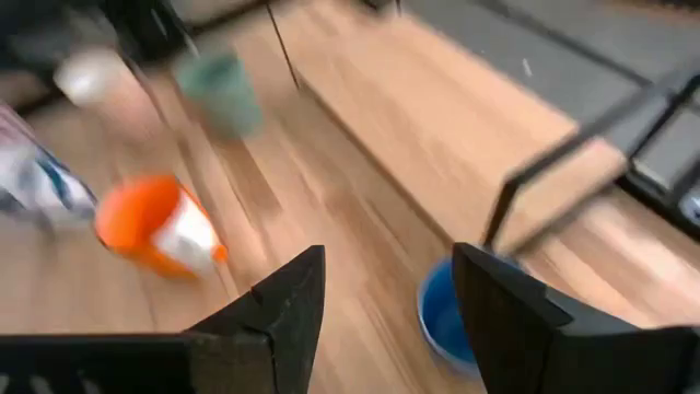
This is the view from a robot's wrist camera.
Along the gripper's pointing direction, how far is the fingertip plane from the orange-patterned mug at (159, 211)? [cm]
25.0
Which side of the fingers is the orange-patterned mug at (159, 211) on, and how far over? [cm]
left 22.1
